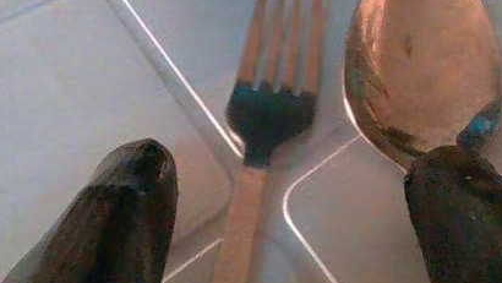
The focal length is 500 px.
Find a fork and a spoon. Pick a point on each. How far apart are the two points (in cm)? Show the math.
Fork: at (250, 183), depth ≈ 11.7 cm
Spoon: at (424, 59), depth ≈ 12.0 cm
Difference in the image plane ≈ 5.1 cm
Depth difference = 12.0 - 11.7 = 0.3 cm
Distance = sqrt(difference in the image plane^2 + depth difference^2) = sqrt(5.1^2 + 0.3^2) = 5.1 cm
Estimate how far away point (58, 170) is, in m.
0.121
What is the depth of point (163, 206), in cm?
8.8
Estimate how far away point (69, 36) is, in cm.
15.2
